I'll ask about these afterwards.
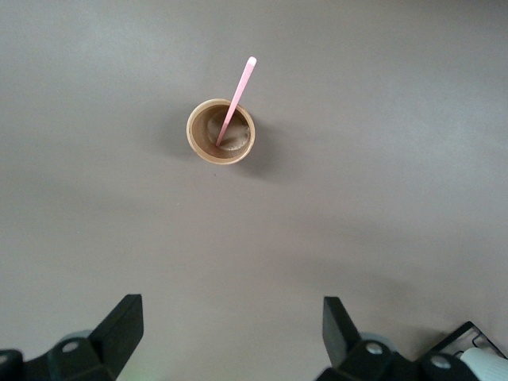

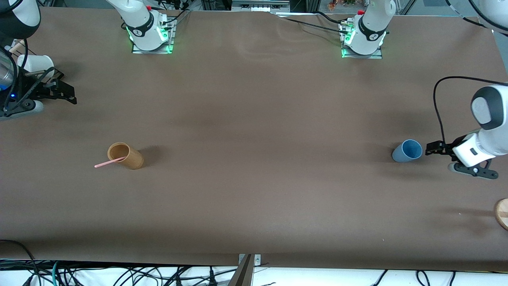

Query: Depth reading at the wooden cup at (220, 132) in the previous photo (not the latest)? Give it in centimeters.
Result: 44.2
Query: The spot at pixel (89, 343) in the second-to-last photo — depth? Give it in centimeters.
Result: 11.1
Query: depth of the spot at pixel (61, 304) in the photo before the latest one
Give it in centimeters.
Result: 57.3
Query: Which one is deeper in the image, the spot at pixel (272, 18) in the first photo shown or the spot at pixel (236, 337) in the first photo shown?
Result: spot at pixel (236, 337) in the first photo shown
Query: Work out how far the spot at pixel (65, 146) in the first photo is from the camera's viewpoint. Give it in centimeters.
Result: 50.7
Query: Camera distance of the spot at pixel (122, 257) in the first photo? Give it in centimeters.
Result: 55.0
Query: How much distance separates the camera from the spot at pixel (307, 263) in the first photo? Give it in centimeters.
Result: 54.8
